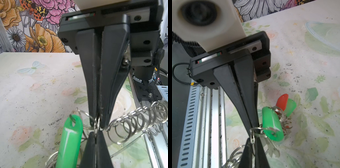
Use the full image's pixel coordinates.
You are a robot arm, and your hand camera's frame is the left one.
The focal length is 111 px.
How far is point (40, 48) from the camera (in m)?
0.728
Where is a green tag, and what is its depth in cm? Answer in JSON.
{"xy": [69, 144], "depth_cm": 8.2}
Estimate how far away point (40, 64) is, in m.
0.532
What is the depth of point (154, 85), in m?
0.361
